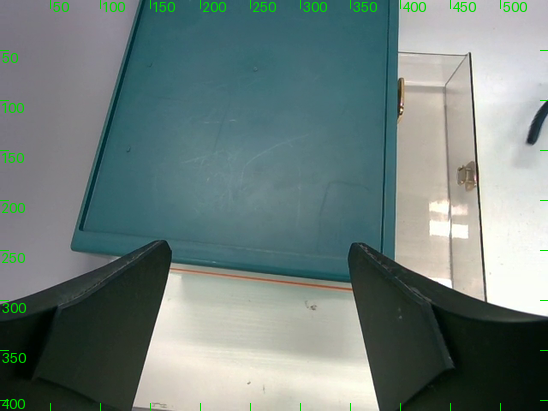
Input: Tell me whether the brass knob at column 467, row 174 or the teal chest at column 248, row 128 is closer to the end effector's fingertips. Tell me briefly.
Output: Go with the teal chest.
